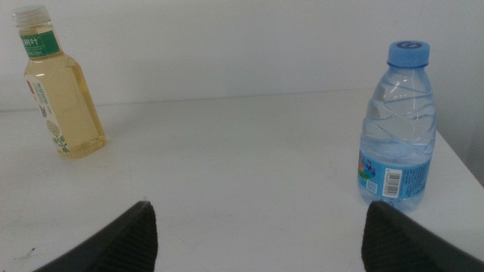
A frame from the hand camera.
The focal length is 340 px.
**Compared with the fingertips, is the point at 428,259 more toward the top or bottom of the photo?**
bottom

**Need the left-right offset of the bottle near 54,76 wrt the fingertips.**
left: 0.248 meters

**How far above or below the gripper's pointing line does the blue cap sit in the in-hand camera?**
up: 0.041 meters

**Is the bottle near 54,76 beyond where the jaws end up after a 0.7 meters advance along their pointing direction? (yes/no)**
no

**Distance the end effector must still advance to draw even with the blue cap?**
0.180 meters

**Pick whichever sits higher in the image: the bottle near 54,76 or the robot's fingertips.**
the bottle near 54,76

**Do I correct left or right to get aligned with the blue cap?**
right

